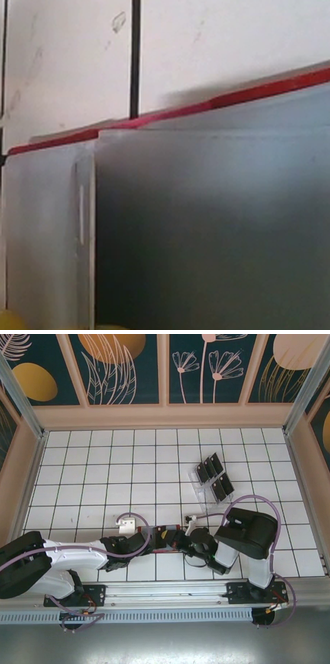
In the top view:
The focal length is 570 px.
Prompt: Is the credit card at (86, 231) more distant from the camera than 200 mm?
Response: Nope.

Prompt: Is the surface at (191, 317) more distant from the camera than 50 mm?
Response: Yep.

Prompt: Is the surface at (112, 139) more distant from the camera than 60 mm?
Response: Yep.

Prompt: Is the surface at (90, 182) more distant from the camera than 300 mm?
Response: Nope.

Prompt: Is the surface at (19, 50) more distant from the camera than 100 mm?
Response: Yep.

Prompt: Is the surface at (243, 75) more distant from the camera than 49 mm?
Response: Yep.

